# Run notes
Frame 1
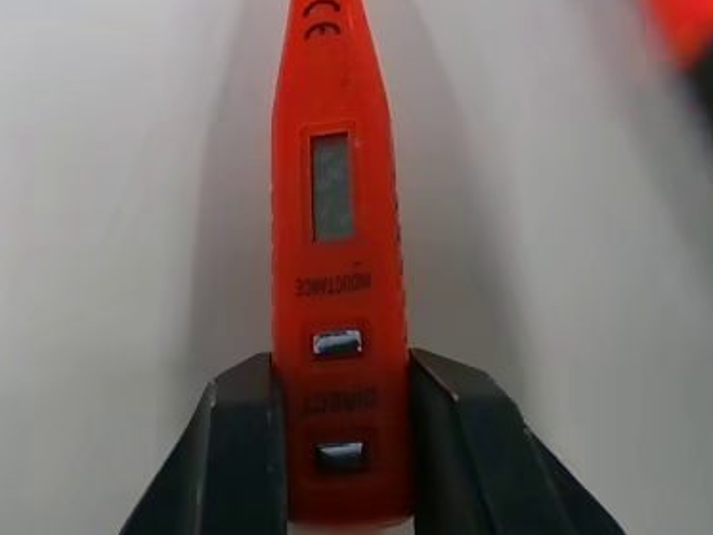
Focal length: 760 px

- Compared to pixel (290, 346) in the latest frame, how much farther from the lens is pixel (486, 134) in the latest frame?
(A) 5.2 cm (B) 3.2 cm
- (B) 3.2 cm
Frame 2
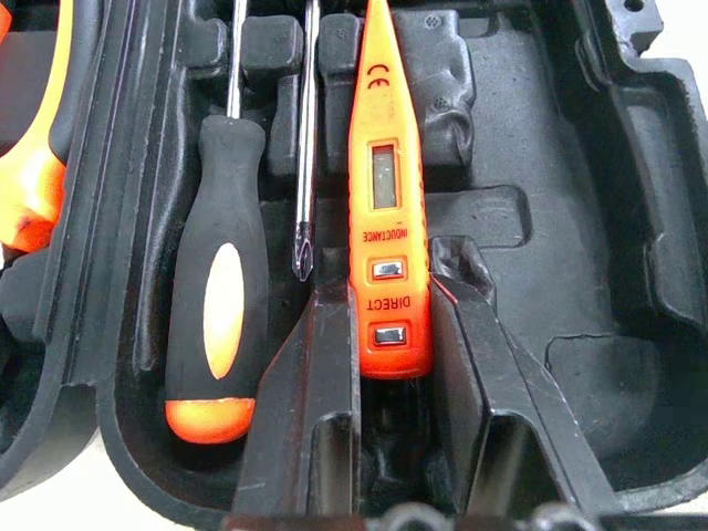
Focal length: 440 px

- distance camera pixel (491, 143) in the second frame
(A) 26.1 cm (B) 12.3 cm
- (B) 12.3 cm
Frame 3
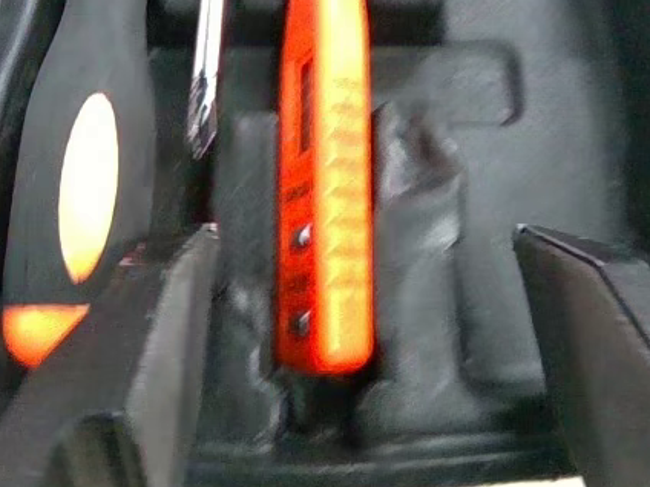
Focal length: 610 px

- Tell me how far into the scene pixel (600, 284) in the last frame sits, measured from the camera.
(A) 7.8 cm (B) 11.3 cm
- (A) 7.8 cm
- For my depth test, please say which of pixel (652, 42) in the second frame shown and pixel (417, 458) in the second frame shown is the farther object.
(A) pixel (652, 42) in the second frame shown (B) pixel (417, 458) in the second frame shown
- (A) pixel (652, 42) in the second frame shown
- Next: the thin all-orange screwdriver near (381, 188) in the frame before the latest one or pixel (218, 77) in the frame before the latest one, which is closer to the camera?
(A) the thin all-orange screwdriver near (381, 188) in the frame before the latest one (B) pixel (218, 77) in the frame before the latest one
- (A) the thin all-orange screwdriver near (381, 188) in the frame before the latest one
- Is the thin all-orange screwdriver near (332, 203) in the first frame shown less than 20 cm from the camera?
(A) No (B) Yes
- (B) Yes
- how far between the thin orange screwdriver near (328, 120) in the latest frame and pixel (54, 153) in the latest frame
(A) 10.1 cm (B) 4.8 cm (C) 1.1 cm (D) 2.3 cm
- (B) 4.8 cm
